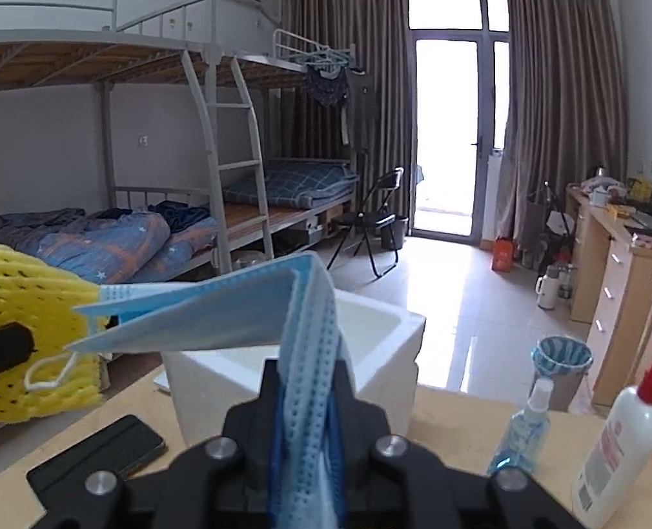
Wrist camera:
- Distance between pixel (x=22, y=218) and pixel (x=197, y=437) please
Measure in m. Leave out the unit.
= 2.08
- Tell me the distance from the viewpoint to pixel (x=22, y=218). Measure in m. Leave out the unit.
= 1.67
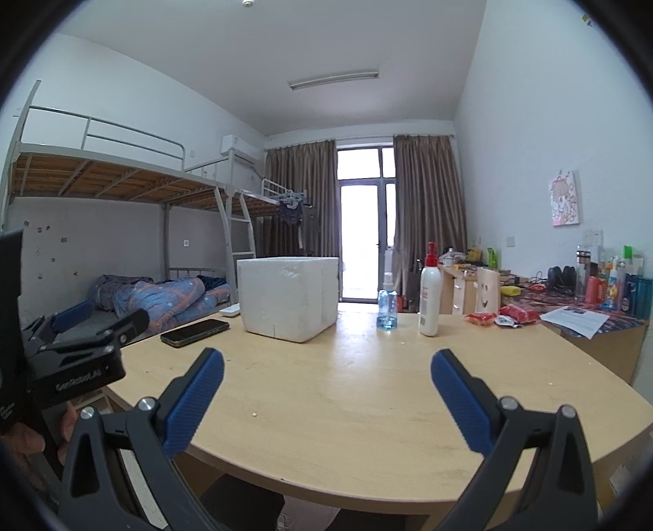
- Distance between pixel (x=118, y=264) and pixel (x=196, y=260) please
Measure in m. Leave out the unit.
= 1.16
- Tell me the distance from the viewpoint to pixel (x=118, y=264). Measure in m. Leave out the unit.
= 1.80
